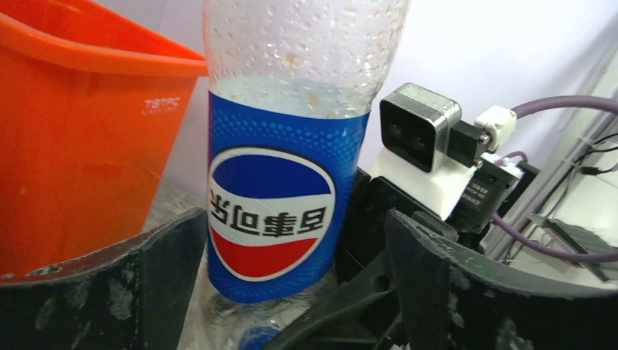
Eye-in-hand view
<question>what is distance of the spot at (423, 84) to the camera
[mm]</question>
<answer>726</answer>
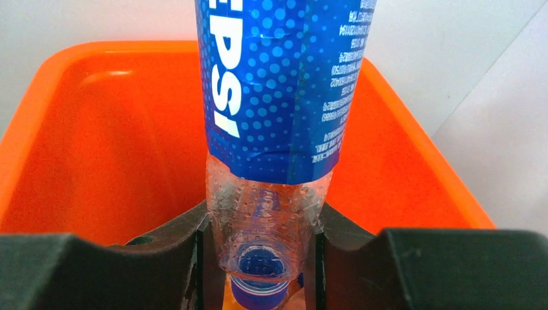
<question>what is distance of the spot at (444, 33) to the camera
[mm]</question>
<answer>353</answer>
